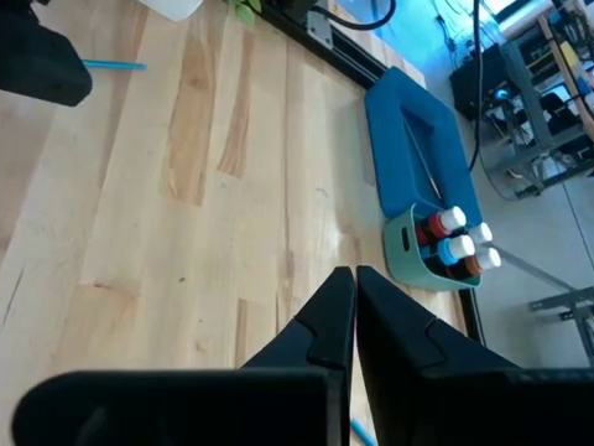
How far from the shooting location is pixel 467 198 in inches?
26.35

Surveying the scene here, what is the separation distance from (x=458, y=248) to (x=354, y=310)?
0.456 metres

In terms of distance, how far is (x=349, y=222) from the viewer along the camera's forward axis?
0.526 meters

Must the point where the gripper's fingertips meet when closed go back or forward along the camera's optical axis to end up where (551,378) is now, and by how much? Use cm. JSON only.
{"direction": "back", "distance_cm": 7.4}

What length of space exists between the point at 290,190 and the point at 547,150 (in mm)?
3226

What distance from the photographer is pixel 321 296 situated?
86 millimetres

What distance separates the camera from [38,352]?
0.886ft

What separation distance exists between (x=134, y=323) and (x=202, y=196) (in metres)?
0.136

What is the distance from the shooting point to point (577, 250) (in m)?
4.014

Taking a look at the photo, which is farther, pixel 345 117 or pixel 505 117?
pixel 505 117

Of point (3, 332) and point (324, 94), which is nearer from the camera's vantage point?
point (3, 332)

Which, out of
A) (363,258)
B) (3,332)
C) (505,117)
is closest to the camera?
(3,332)

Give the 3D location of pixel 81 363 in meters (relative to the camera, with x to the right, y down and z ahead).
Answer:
(-0.146, 0.095, 0.282)

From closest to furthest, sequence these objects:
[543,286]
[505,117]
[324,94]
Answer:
[324,94], [543,286], [505,117]

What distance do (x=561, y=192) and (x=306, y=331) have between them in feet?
17.413

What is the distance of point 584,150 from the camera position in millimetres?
3041

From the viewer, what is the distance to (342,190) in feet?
1.783

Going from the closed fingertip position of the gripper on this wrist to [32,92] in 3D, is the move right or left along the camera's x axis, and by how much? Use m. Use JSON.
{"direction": "left", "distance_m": 0.169}

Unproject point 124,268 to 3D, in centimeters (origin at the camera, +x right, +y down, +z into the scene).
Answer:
(-13.4, 3.5, 32.4)

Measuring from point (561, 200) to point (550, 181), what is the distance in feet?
4.371

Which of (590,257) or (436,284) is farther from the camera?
(590,257)

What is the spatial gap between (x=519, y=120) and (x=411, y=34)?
4.057 ft

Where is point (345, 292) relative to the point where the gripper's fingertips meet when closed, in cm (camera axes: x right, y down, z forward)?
(-0.7, -0.3, -2.1)

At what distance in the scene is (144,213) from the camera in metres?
0.352

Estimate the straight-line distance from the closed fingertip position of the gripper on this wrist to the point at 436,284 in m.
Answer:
0.459

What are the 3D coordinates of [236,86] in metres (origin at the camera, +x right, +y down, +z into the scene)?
(-0.071, -0.164, 0.488)

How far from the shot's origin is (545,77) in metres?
3.278
